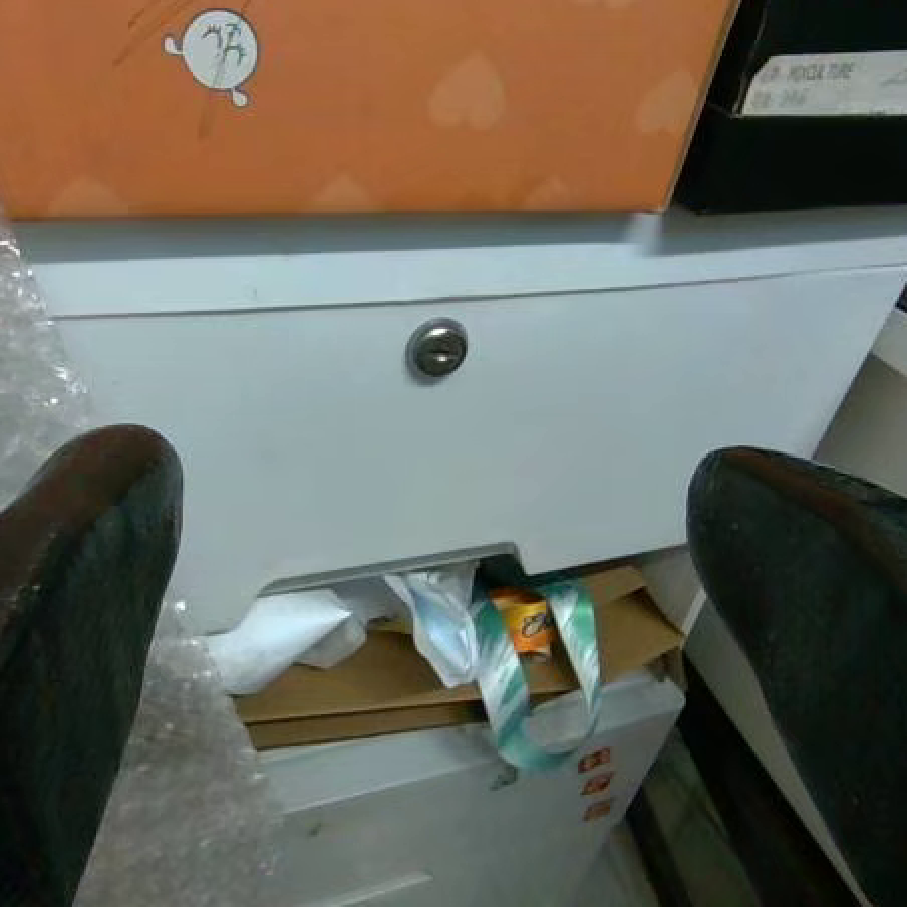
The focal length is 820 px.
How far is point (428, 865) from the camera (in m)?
0.525
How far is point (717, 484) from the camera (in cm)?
9.7
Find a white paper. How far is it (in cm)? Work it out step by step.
Pixel: (863, 83)
Endpoints: (840, 54), (843, 114)
Span in the image = √((843 - 840)² + (114 - 54)²) = 60 px
Physical span ≈ 1.9 cm
Depth = focal length · physical span / span in the image = 820 · 1.9 / 60 = 26.0 cm
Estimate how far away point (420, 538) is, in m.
0.341
